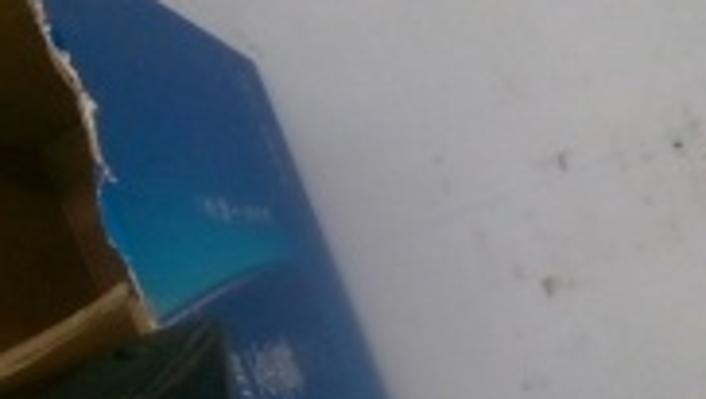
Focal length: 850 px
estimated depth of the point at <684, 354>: 32.0 centimetres.
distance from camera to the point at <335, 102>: 36.0 centimetres.
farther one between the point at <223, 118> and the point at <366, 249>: The point at <366, 249>.
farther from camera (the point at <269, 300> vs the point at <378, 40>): The point at <378, 40>.
